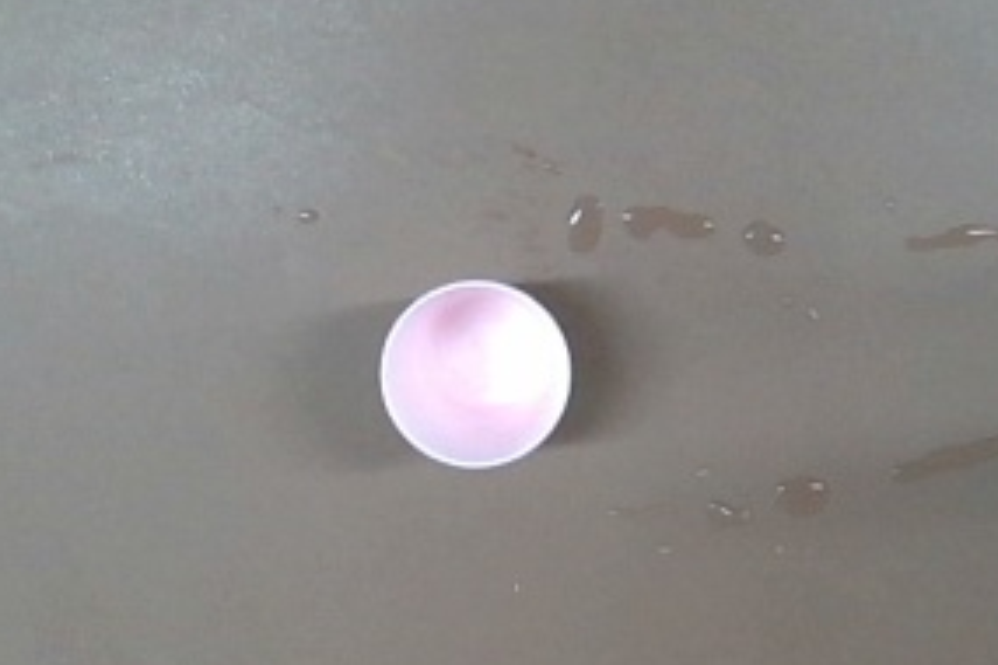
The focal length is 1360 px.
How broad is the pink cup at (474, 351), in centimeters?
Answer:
8.1
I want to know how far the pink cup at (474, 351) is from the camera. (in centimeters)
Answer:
62.5
